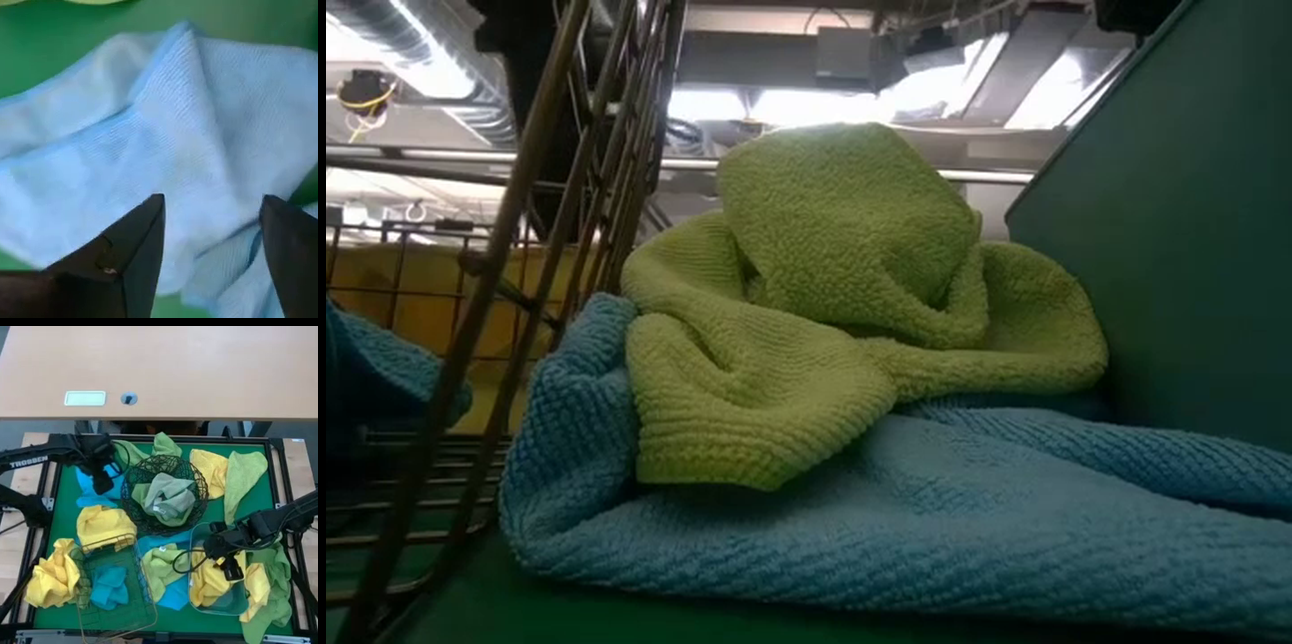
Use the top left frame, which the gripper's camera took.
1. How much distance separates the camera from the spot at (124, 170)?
~23.1 cm
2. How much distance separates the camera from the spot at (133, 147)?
~22.5 cm
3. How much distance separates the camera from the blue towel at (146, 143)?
~21.9 cm
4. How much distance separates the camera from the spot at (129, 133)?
~22.2 cm
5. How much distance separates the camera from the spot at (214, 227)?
~21.0 cm
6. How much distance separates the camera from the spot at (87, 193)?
~23.5 cm
